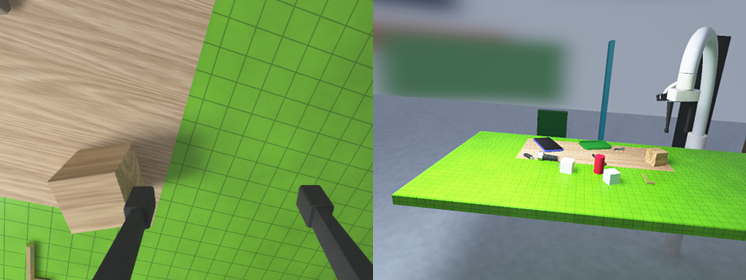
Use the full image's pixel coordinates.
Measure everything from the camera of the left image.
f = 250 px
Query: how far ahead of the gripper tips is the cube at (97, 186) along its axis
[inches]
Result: 1.9 in
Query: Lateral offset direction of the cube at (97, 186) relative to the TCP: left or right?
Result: left
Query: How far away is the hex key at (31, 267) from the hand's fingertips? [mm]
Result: 280 mm
